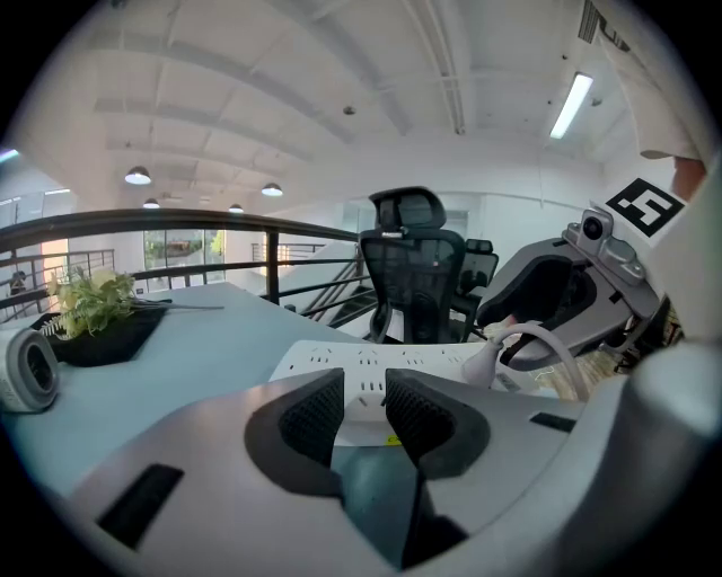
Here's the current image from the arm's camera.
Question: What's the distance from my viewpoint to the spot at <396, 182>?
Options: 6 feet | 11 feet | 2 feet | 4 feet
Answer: 11 feet

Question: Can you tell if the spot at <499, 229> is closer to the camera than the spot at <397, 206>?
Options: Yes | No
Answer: No

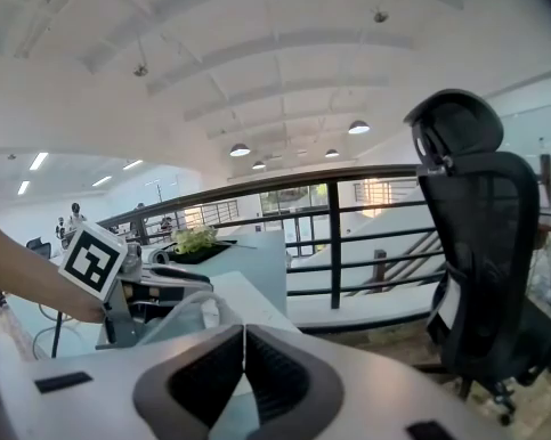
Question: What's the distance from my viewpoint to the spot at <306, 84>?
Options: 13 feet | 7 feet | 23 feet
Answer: 13 feet

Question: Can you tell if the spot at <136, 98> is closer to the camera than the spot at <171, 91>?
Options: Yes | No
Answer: Yes

